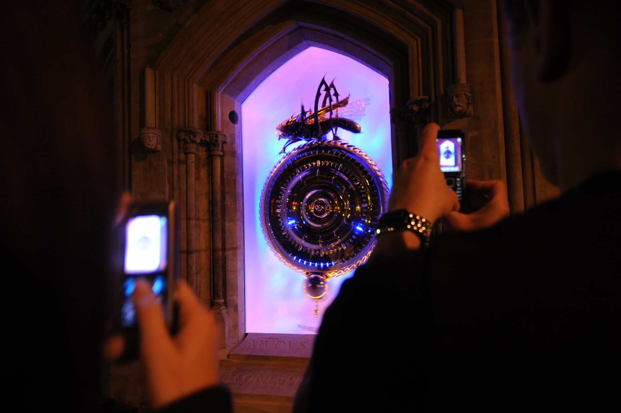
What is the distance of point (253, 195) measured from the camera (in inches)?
209

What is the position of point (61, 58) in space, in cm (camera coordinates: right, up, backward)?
(-19, 11, -32)

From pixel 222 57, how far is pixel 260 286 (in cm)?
269

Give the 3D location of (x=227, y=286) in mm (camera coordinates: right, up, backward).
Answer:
(-911, -882, -4709)

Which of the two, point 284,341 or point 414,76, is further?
point 284,341

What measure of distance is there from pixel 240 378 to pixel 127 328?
3.96 m

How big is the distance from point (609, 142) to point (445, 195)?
34 centimetres

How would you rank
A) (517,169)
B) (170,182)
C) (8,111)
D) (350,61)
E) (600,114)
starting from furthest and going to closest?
(350,61)
(170,182)
(517,169)
(600,114)
(8,111)

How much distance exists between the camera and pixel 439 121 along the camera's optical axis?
11.8 feet

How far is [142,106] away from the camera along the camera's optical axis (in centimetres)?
440

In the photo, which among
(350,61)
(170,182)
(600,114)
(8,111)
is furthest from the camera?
(350,61)

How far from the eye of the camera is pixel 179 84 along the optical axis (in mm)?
4520

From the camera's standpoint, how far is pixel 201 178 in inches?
185

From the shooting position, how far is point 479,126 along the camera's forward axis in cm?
347

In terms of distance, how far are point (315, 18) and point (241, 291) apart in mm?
3089

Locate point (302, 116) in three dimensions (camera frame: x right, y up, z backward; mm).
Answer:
(-97, 1030, -4982)

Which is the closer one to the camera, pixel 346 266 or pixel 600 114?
pixel 600 114

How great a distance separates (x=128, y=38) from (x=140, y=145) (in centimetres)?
123

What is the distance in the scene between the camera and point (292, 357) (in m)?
4.27

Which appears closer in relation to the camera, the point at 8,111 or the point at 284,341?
the point at 8,111

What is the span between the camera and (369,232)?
472 centimetres

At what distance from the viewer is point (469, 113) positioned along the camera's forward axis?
3.46 meters

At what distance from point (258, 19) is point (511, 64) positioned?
4.37m
